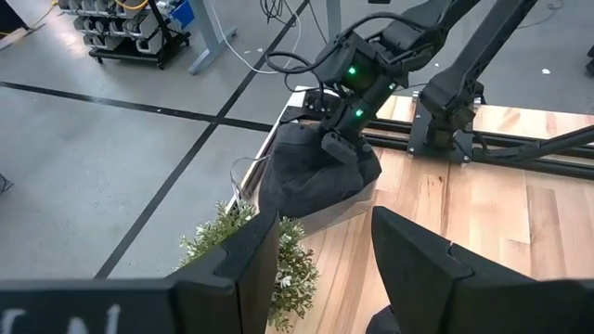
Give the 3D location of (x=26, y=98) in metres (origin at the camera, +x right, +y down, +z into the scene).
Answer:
(-2.602, -0.679, 2.834)

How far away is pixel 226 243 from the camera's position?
7.6 cm

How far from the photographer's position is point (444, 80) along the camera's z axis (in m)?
0.55

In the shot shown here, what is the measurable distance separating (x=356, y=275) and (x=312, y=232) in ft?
0.38

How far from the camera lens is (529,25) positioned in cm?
234.5

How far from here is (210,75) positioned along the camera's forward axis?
2604 mm

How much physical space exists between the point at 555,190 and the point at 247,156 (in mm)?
1596

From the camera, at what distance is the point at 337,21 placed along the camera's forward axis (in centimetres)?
217.6

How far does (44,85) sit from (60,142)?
3.583ft

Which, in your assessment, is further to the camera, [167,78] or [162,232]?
[167,78]

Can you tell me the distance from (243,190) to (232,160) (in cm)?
133.7

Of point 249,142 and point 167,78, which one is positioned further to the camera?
point 167,78

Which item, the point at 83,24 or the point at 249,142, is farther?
the point at 83,24

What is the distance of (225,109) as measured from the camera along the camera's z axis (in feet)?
7.47

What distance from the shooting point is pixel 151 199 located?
1.82 m

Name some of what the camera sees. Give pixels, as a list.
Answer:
- clear container (364, 197)

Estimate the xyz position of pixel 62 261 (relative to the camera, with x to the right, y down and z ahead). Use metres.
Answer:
(-1.305, 0.503, 1.638)

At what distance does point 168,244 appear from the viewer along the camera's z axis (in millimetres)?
1601
